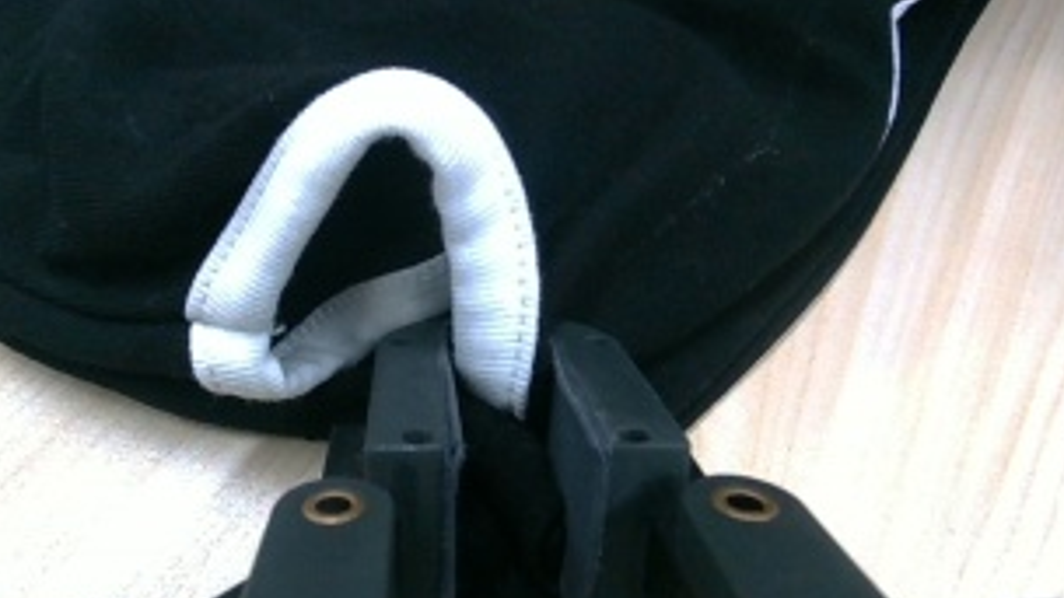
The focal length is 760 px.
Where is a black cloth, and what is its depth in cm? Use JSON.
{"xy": [15, 82], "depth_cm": 15.3}
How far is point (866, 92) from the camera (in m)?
0.17
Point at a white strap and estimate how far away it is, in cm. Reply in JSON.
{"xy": [390, 103], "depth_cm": 9.3}
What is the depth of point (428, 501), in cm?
7.5
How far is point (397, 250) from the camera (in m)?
0.12
